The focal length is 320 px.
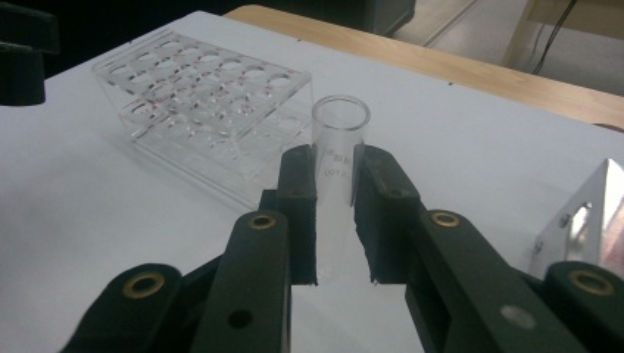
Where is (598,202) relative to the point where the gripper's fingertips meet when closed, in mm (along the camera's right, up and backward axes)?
(125, -6, -36)

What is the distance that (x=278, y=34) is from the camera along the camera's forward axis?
43.1cm

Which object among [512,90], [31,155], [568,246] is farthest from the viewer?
[512,90]

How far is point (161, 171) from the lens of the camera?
0.27m

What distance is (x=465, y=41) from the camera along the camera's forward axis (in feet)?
6.11

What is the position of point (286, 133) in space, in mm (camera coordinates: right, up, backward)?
(-21, 36, -271)

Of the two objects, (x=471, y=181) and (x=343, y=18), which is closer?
(x=471, y=181)

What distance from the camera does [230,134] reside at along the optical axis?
0.19 m

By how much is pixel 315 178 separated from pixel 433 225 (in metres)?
0.04

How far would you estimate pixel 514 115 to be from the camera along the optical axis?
11.66 inches

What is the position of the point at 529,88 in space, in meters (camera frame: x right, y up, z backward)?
(0.246, 0.099, -0.360)

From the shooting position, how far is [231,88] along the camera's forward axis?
223 millimetres

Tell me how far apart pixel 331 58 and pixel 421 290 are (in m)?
0.35

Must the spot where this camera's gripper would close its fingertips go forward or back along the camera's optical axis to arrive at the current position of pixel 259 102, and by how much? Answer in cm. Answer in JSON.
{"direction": "forward", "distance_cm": 9.8}

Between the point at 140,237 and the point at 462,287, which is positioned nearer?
the point at 462,287

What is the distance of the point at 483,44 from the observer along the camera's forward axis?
1836 mm

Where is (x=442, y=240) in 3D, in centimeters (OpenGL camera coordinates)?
(2.8, -1.4, -6.8)

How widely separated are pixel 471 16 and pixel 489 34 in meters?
0.26

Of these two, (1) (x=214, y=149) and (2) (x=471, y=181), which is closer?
(1) (x=214, y=149)

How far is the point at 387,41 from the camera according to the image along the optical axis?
449mm

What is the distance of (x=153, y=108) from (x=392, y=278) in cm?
21.7

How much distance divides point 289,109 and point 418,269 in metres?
0.25

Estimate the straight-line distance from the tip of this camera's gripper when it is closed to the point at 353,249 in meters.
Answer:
0.11

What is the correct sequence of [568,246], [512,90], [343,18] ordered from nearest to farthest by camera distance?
[568,246], [512,90], [343,18]

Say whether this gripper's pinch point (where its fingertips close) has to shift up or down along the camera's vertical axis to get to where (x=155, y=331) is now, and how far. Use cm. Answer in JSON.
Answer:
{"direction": "down", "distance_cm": 1.7}

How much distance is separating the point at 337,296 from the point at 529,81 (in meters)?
0.35

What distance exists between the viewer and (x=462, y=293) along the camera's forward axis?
0.05m
